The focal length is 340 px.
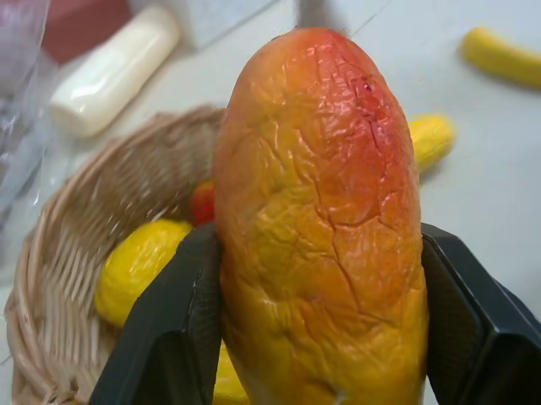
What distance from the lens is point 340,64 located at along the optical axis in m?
0.075

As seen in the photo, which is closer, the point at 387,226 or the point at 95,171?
the point at 387,226

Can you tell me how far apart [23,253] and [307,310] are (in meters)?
0.161

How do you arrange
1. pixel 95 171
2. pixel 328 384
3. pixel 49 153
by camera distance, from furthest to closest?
1. pixel 49 153
2. pixel 95 171
3. pixel 328 384

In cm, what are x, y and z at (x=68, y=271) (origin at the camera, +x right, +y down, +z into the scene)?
(-11.5, 3.9, 19.1)

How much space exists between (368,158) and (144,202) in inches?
8.59

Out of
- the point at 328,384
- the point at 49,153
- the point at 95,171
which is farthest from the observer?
the point at 49,153

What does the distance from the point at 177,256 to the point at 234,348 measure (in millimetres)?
24

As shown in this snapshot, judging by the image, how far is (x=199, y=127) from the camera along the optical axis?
0.799ft

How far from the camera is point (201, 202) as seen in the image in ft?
0.809

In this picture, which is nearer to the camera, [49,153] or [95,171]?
[95,171]

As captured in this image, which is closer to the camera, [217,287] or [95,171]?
[217,287]

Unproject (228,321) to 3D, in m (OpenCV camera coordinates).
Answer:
(-0.009, 0.026, 0.074)

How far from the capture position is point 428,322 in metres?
0.070

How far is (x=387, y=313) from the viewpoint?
0.062 metres

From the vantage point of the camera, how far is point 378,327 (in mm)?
61

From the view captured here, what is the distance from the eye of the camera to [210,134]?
24.9cm

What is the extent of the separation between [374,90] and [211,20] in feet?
1.453

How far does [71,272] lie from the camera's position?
19.5 centimetres

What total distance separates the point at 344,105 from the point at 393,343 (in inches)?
1.91

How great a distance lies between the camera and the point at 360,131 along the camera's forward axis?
6.9cm

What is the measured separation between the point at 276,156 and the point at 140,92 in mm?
396

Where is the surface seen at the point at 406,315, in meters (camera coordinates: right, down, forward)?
(0.027, 0.022, 0.064)
